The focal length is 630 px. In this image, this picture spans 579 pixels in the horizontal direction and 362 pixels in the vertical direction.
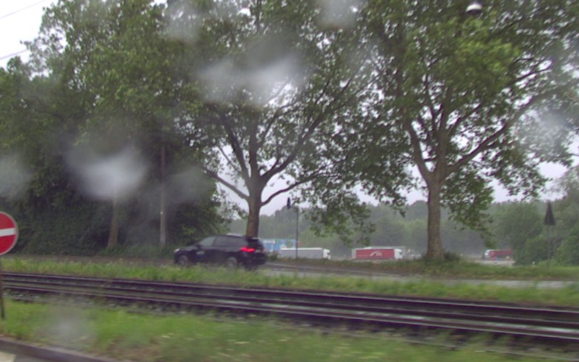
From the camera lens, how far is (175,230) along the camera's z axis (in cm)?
4692

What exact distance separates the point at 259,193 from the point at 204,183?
7.63m

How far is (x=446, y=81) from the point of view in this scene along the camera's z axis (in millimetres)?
25224

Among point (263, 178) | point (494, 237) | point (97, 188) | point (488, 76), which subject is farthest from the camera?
point (97, 188)

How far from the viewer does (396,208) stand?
1544 inches

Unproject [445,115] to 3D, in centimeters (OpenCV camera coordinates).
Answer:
(701, -285, 2988)

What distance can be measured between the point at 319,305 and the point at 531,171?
25208 mm

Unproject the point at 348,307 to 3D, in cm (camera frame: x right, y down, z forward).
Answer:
(103, 219, 1135)

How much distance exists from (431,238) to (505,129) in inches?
280

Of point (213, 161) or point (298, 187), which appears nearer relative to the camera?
point (298, 187)

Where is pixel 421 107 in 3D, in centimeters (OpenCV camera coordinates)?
(502, -271, 2536)

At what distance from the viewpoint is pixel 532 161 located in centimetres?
3424

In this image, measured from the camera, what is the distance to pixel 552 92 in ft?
93.4

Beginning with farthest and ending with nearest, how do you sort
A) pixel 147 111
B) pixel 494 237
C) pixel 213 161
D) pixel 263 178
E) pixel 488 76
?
pixel 213 161, pixel 263 178, pixel 494 237, pixel 147 111, pixel 488 76

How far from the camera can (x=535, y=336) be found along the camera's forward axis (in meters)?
8.22

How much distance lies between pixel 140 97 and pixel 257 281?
16.3 metres

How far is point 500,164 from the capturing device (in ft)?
108

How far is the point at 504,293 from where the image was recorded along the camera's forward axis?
1261 centimetres

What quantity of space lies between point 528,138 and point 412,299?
67.6 ft

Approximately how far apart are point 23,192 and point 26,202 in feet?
2.62

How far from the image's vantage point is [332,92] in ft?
119

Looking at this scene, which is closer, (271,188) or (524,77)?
(524,77)

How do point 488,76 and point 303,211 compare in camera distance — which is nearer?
point 488,76
